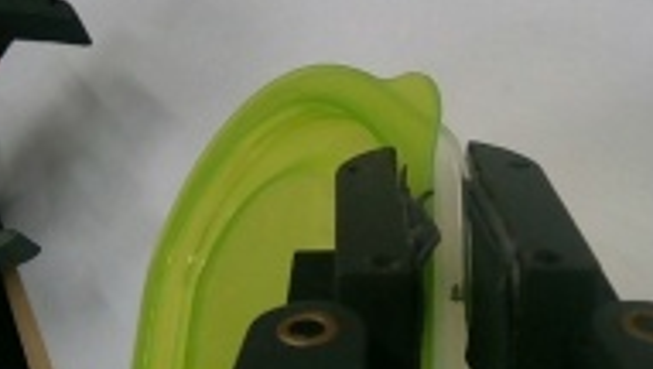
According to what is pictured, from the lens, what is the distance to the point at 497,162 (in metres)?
0.101

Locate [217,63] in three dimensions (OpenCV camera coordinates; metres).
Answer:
(-0.045, -0.051, 0.311)

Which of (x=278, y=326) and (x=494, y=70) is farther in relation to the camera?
(x=494, y=70)

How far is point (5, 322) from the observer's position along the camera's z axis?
499 mm

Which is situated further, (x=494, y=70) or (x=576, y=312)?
(x=494, y=70)

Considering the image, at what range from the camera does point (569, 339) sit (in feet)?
0.248

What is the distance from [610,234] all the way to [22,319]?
10.57 inches

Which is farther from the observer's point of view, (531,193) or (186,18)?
(186,18)

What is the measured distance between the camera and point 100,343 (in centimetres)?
29.2

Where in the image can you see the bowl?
(244, 220)

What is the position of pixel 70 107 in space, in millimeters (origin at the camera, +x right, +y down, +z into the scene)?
(-131, -40, 388)

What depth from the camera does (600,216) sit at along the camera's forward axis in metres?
0.173

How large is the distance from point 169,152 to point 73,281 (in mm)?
70

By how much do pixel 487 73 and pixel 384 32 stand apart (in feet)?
0.161

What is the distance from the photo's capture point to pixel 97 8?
1.358 ft

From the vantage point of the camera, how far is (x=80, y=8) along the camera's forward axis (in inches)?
16.83

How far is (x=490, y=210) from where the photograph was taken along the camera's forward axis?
0.088 metres

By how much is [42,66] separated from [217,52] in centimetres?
16.6
